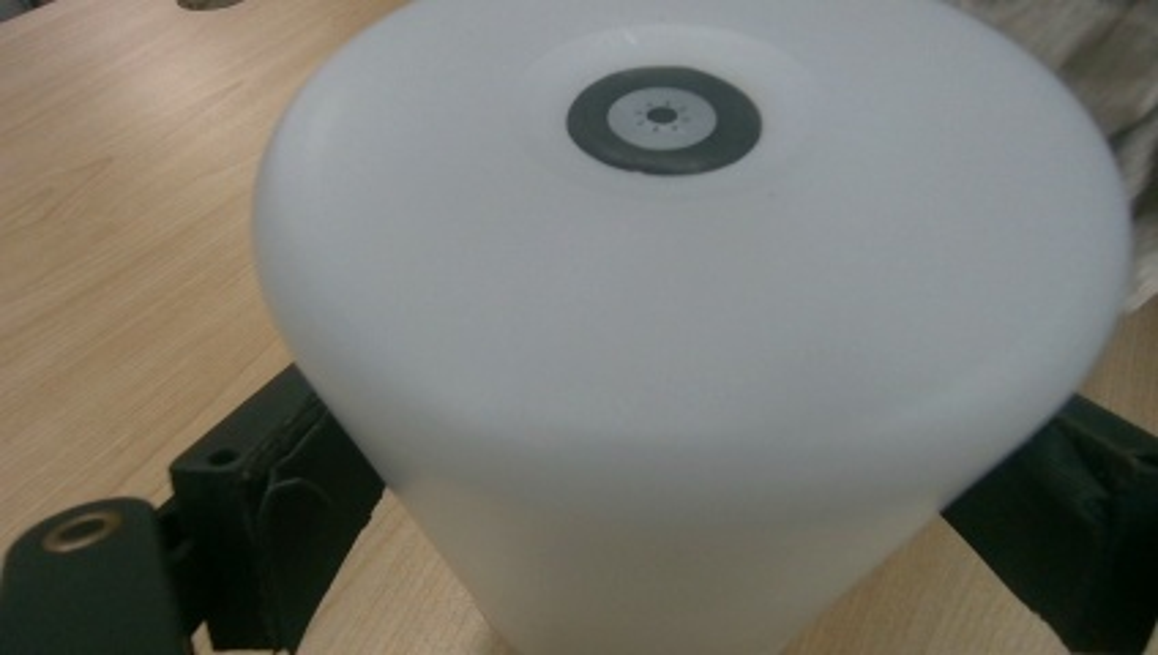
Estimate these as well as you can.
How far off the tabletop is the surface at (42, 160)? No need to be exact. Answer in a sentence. Its height is 0.00 metres.
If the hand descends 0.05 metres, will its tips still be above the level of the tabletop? yes
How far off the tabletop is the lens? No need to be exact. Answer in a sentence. It's 0.15 metres up.
